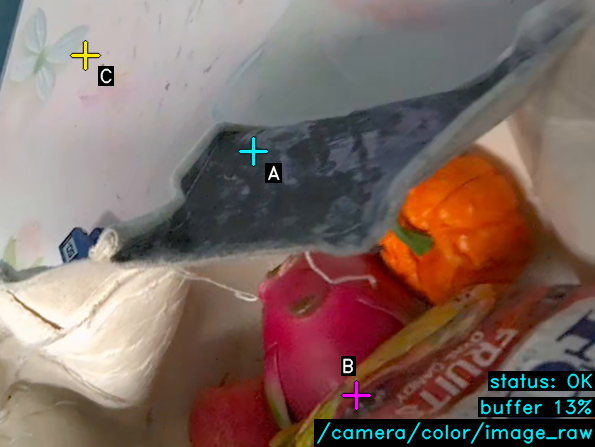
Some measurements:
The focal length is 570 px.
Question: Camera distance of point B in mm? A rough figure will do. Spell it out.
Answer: one hundred ninety-seven millimetres

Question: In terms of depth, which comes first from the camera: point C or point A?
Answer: point A

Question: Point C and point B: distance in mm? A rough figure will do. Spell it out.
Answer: four hundred sixty-seven millimetres

